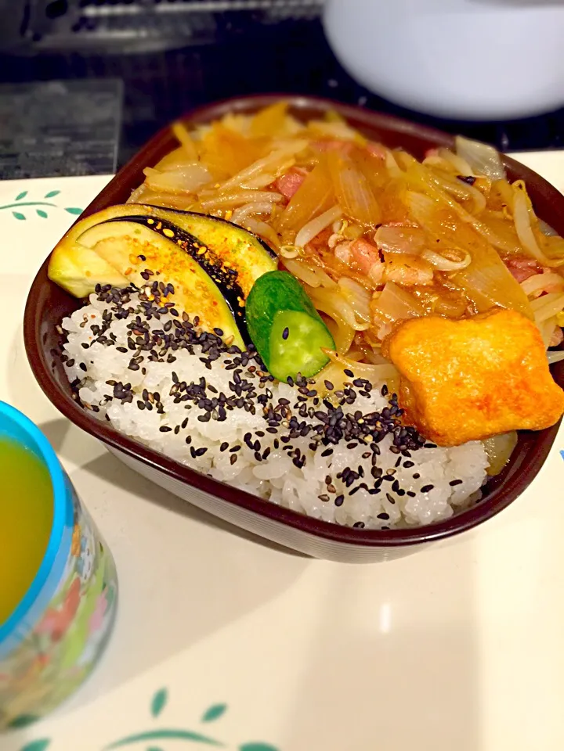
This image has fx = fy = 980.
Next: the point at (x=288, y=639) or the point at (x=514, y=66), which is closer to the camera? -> the point at (x=288, y=639)
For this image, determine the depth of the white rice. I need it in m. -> 0.303 m
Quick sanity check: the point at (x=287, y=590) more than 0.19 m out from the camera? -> yes
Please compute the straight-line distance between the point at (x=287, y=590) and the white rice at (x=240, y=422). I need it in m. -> 0.056 m
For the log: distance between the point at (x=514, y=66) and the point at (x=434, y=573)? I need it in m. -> 0.241 m
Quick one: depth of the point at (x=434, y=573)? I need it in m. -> 0.312 m
